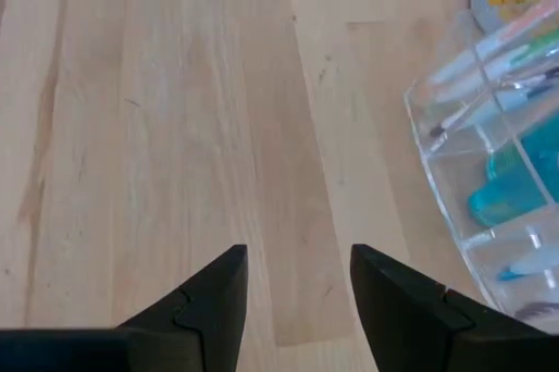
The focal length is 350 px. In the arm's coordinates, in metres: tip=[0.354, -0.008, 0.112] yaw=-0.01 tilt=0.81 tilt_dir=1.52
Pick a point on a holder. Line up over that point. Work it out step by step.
Holder: at (524, 186)
Where the gripper would land: (273, 308)
Gap right in the picture ≈ 0.138 m
Gap up in the picture ≈ 0.060 m
Picture right, in the arm's axes = (cos(yaw), sin(yaw)) = (cos(-0.01), sin(-0.01)) = (1.000, -0.010)
Picture up, in the arm's axes = (-sin(yaw), cos(yaw)) = (0.010, 1.000)
Move = gap right × picture right + gap up × picture up = 0.138 × (1.000, -0.010) + 0.060 × (0.010, 1.000) = (0.139, 0.059) m
New position = tip + move = (0.354, -0.008) + (0.139, 0.059) = (0.493, 0.051) m
Length of the move = √(0.139² + 0.059²) = 0.151 m
Lined up to begin with (within 0.02 m)? 0.151 ≥ 0.02, so no
